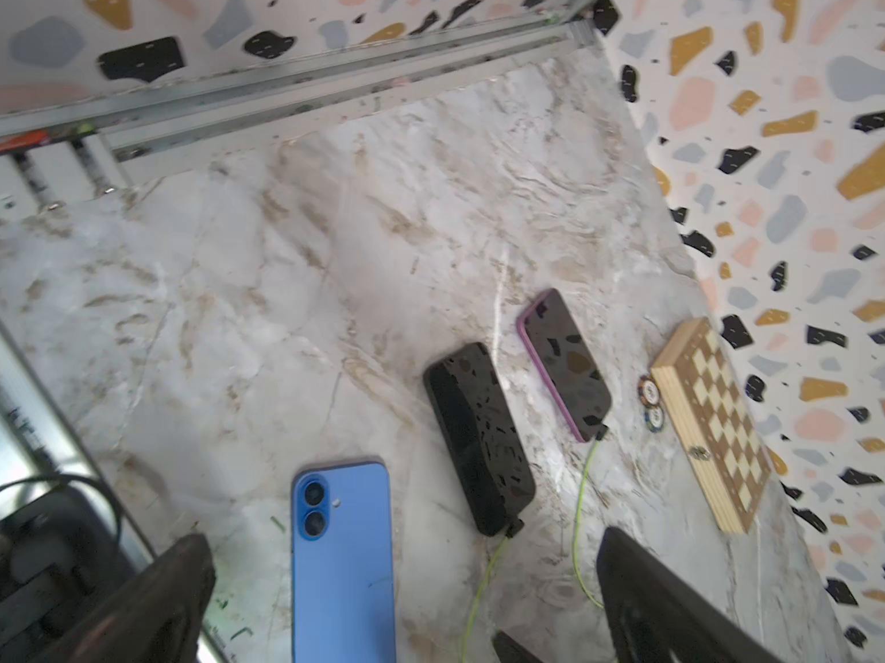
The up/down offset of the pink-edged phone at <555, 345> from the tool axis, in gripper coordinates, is 100 mm down.
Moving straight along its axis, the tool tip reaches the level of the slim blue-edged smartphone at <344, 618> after 88 mm.
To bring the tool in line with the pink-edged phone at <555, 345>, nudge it right.
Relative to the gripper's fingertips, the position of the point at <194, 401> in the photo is higher.
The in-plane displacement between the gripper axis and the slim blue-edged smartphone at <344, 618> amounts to 40 mm left and 188 mm down.
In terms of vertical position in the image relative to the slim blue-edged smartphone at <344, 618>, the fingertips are further up.
